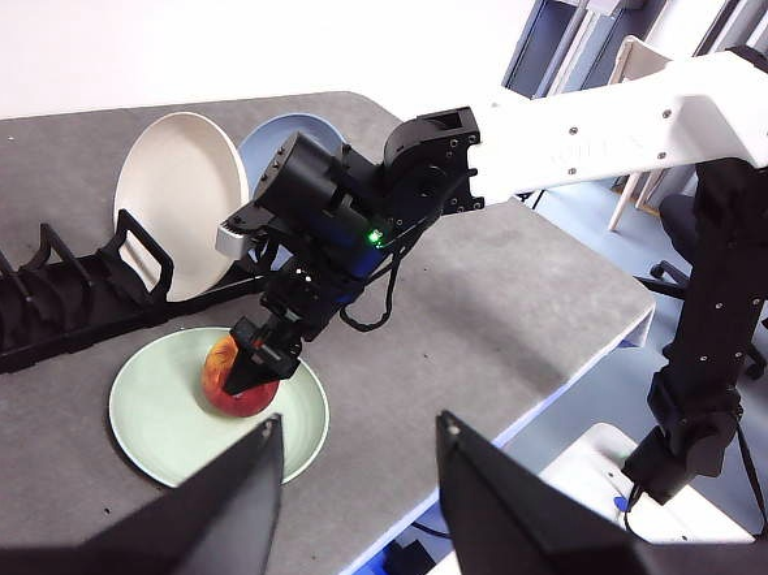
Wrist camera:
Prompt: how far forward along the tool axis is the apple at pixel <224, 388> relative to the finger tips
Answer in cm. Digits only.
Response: 34.9

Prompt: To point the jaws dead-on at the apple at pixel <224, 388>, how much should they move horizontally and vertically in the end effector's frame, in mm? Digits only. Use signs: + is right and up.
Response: [-120, -172]

